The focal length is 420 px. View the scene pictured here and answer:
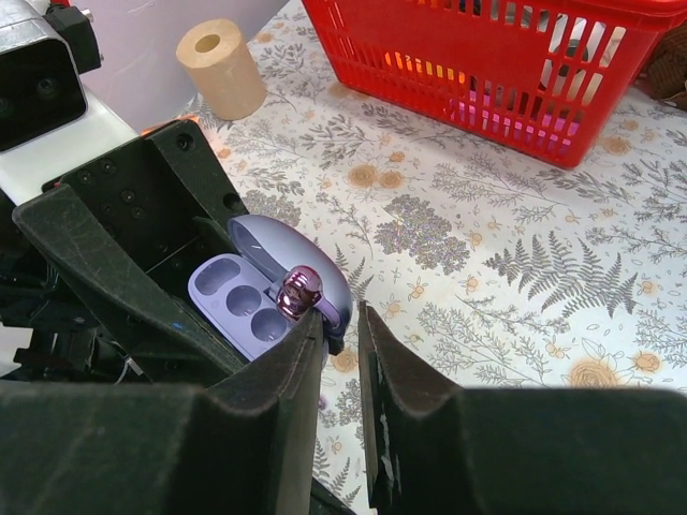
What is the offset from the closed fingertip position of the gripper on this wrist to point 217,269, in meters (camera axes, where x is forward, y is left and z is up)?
(0.022, 0.050, 0.016)

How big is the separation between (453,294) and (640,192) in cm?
25.1

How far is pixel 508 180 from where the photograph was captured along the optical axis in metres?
0.53

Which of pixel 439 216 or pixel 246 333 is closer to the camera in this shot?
pixel 246 333

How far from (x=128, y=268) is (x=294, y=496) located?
0.12m

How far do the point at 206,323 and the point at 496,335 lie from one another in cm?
36.6

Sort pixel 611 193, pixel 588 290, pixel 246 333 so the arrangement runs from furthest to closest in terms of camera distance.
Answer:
pixel 611 193, pixel 588 290, pixel 246 333

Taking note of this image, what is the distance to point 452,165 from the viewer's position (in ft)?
1.84

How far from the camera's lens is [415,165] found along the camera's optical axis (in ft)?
1.88

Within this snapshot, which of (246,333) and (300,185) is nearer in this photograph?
(246,333)

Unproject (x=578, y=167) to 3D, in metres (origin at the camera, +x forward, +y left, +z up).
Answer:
(0.519, -0.291, 0.117)

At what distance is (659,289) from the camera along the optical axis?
1.433 feet

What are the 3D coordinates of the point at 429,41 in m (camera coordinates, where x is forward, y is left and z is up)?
(0.472, -0.097, 0.249)

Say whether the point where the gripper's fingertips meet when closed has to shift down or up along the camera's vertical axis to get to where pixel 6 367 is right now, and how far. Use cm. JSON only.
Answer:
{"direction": "down", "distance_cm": 7.6}

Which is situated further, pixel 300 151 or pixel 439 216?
pixel 300 151

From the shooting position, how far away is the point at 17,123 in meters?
0.16

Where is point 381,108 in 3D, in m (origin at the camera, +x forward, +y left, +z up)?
(0.634, -0.057, 0.231)

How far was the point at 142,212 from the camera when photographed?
18.7cm

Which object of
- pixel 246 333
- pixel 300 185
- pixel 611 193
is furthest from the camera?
pixel 300 185

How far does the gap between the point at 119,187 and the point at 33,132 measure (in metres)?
0.04

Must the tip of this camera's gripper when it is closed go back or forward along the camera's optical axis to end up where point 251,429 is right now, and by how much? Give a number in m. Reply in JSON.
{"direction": "back", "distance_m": 0.105}

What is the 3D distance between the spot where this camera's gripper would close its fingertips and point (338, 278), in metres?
0.01

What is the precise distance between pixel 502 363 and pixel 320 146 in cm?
39.1

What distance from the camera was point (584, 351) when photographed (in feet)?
1.40

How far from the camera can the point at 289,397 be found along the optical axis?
2.83 inches

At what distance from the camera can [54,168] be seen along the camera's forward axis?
17.4cm

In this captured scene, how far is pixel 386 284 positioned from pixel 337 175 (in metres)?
0.18
